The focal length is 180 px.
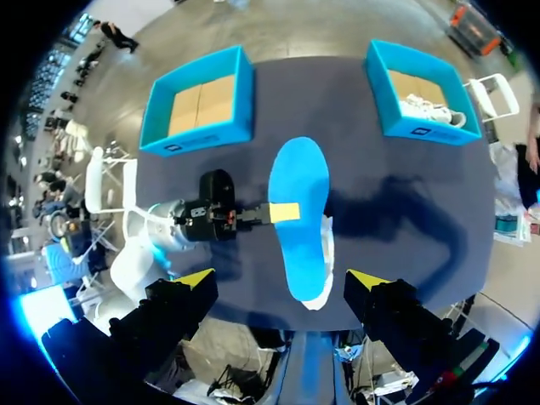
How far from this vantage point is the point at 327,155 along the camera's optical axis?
1.574ft

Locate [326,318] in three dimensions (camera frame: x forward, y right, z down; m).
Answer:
(0.480, 0.180, 0.384)

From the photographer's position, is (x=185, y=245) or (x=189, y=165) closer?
(x=185, y=245)

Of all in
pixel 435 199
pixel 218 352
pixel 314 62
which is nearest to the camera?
pixel 435 199

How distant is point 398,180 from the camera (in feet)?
1.414

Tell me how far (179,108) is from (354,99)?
0.653 meters

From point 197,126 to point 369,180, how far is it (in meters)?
0.597

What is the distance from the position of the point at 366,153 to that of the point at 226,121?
39.5cm

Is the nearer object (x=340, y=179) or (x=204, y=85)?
(x=340, y=179)

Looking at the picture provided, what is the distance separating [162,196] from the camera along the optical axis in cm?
61.8

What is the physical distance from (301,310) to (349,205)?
368 mm

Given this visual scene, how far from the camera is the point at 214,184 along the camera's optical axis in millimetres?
263

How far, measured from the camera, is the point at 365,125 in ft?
1.480

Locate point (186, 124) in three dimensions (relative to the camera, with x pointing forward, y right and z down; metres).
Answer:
(0.581, -0.319, -0.294)

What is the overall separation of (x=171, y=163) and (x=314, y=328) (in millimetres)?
792

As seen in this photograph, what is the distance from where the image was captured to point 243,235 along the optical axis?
1.767 ft

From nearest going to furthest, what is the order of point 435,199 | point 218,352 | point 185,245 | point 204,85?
point 185,245, point 435,199, point 204,85, point 218,352

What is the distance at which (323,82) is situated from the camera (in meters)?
0.475

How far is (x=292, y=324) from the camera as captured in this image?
1.658 ft

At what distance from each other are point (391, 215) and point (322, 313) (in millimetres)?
378

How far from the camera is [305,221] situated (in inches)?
9.49

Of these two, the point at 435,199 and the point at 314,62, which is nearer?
the point at 435,199

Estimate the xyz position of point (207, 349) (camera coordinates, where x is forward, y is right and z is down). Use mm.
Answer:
(1510, -784, 1737)
